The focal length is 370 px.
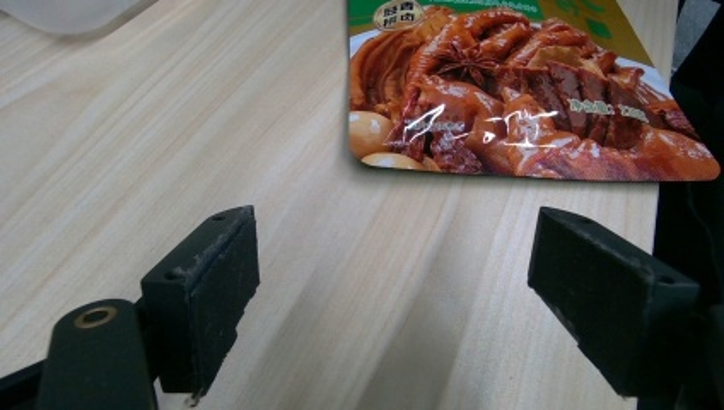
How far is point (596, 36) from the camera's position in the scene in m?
0.199

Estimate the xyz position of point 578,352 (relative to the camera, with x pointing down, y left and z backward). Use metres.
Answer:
(0.051, -0.075, -0.128)

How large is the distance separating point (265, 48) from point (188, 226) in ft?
0.321

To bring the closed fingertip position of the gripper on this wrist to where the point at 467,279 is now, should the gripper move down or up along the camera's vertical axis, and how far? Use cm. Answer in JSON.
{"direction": "down", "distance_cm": 2.0}

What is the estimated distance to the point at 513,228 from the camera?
0.149 meters

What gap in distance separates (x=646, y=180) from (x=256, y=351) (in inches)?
6.71

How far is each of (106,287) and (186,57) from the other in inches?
4.33

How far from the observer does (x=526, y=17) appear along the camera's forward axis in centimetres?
19.2

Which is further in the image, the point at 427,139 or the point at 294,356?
the point at 427,139

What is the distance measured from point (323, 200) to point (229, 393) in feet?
0.239

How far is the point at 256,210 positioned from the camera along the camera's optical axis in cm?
14.1

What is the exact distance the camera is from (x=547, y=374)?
124mm

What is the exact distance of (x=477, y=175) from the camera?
158 millimetres

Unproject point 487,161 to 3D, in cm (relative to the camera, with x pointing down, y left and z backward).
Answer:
(-1.8, -5.1, -15.2)

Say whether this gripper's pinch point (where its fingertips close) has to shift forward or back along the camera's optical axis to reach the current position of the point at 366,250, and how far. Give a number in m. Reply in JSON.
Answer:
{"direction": "forward", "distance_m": 0.025}

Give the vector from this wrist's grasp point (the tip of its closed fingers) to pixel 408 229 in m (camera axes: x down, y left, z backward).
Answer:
(0.002, -0.009, -0.030)

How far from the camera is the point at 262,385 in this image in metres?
0.115

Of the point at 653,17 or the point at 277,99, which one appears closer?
the point at 277,99

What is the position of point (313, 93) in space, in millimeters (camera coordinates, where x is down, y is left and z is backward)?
(-52, 23, -171)

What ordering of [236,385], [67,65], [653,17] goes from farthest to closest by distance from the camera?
[653,17], [67,65], [236,385]

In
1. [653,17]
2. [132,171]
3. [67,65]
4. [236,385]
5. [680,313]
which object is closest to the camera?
[680,313]

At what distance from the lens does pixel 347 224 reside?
14.2 centimetres

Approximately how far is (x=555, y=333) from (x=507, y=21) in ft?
0.497

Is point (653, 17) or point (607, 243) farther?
point (653, 17)

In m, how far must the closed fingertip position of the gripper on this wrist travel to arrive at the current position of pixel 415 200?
0.040

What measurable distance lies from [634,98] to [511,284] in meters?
0.118

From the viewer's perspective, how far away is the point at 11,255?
0.410 ft
